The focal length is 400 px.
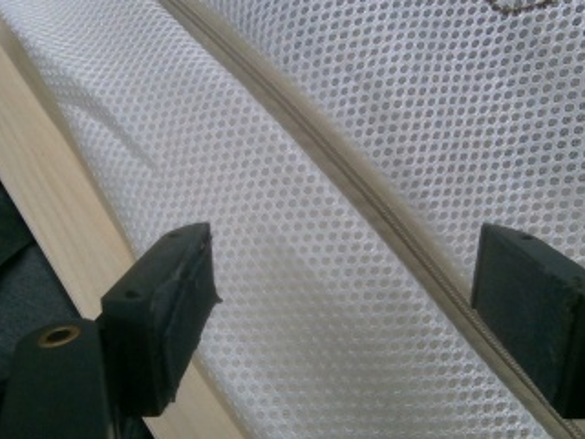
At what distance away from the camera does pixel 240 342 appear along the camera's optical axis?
148 millimetres

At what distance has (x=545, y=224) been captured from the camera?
15.0 cm

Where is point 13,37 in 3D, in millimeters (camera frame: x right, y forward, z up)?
(-153, 223, 100)

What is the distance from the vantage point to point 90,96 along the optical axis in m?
0.195

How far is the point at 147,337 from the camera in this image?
6.3 centimetres

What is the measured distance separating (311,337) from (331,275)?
0.077ft

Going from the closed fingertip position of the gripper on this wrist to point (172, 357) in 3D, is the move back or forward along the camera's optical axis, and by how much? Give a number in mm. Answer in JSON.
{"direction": "back", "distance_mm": 43}

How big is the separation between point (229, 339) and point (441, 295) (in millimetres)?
80

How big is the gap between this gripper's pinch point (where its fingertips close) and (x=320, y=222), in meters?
0.036

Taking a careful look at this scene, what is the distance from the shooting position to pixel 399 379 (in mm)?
135

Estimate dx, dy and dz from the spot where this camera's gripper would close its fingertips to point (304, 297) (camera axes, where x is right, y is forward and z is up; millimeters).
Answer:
(-8, 33, -20)

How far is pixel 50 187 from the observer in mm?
183

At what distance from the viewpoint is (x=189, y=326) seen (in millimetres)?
77

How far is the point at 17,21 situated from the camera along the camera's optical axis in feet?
0.736

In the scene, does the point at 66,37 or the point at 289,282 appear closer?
the point at 289,282

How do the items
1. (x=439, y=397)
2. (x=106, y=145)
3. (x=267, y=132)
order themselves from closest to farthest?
(x=439, y=397), (x=267, y=132), (x=106, y=145)

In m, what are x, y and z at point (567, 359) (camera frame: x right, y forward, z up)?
(0.049, 0.068, -0.025)

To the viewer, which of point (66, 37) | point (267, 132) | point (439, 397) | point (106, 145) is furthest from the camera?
point (66, 37)

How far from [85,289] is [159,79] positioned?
0.098 meters

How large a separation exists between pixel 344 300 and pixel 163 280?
8.5cm

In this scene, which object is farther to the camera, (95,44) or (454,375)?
(95,44)

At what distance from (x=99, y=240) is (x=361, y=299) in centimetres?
11.2

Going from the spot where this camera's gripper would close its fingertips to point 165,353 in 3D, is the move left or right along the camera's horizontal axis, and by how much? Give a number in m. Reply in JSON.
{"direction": "left", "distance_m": 0.034}

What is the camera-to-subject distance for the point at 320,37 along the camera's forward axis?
0.593 feet

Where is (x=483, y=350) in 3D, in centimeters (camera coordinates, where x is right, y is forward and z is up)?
(6.6, 13.3, -4.5)

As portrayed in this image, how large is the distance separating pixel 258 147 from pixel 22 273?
177 millimetres
